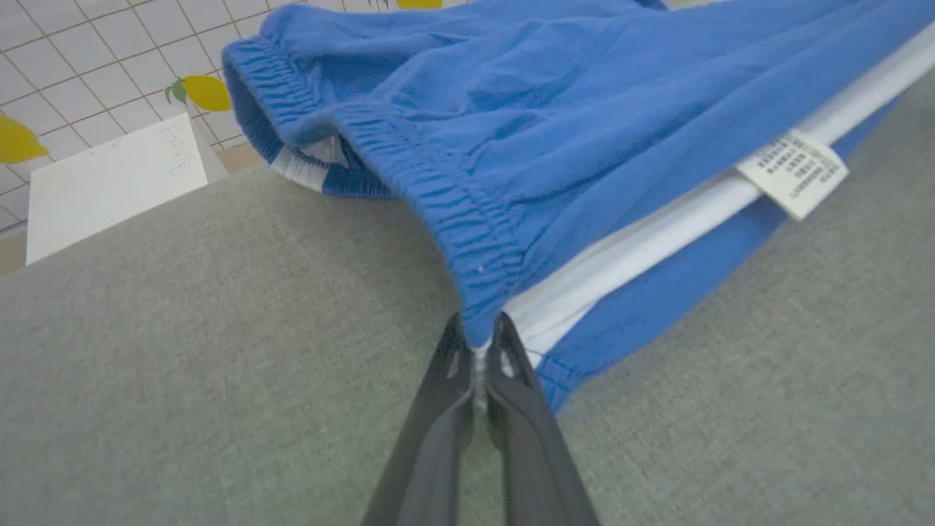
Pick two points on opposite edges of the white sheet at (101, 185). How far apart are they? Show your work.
Physical size ≈ 25.1 cm
Endpoints: (27, 219), (205, 139)
Apparent size = √((205 - 27)² + (219 - 139)²) = 195 px
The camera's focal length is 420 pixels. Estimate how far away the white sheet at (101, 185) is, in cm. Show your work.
Distance from the camera = focal length · physical size / apparent size = 420 · 25.1 / 195 = 54.1 cm
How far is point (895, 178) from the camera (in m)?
0.166
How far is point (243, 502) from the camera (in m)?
0.114
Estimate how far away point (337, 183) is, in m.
0.170
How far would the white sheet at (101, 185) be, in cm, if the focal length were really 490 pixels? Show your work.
Distance from the camera = focal length · physical size / apparent size = 490 · 25.1 / 195 = 63.1 cm
